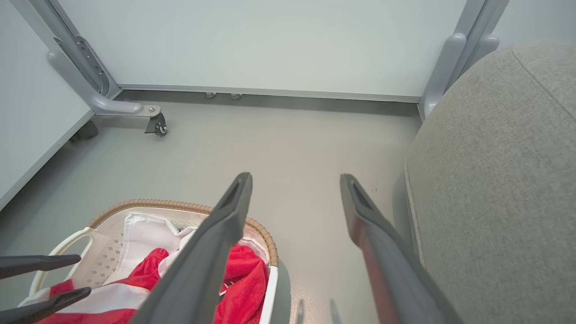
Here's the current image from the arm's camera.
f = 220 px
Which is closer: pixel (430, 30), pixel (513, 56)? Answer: Going with pixel (513, 56).
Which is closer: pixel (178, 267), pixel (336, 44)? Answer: It looks like pixel (178, 267) is nearer.
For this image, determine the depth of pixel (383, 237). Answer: About 72 millimeters from the camera.
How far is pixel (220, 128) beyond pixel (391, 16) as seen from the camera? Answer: I'd say 214 millimeters.
